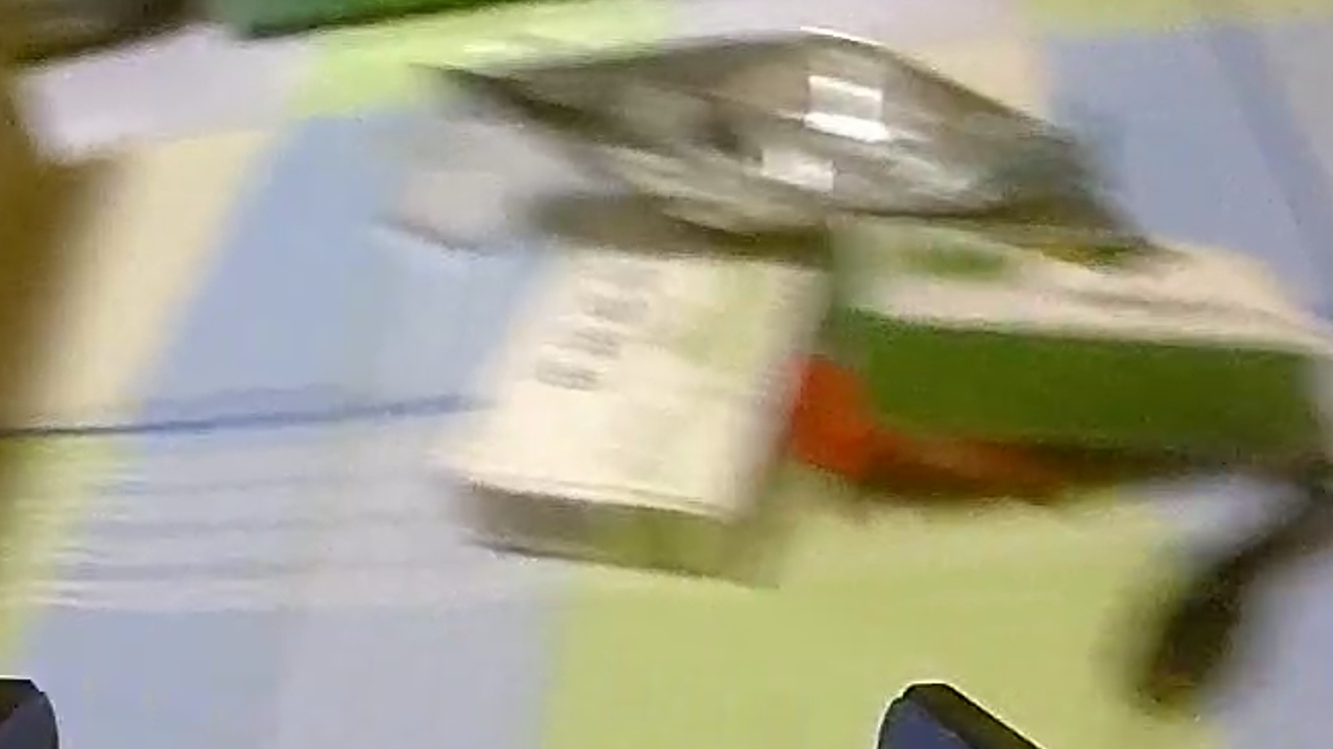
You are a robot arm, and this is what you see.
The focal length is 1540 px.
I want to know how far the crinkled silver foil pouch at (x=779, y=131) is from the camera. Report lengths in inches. 16.2 in
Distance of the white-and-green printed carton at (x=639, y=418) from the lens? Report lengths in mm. 377 mm
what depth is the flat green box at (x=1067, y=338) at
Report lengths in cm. 33.1 cm
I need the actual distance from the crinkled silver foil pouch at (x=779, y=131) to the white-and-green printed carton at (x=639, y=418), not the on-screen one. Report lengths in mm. 94 mm
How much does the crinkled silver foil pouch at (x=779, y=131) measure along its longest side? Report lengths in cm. 14.9 cm
